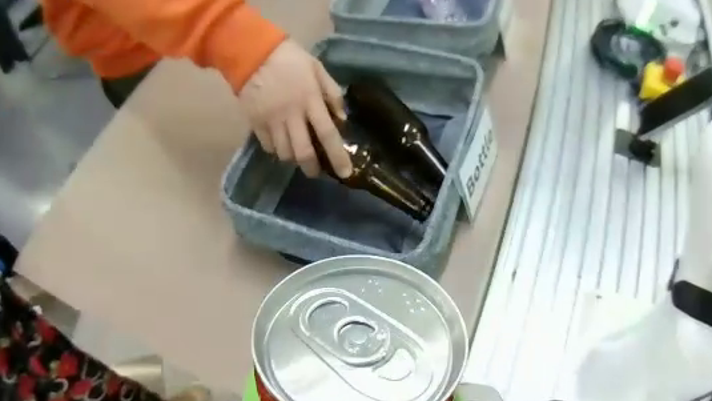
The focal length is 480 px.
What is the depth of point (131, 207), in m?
0.607
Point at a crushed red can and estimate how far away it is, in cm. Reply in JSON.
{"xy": [361, 341], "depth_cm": 11.2}
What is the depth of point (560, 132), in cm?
71.7
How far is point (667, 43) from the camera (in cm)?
74.8
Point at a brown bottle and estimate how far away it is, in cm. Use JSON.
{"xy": [378, 111], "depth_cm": 54.9}
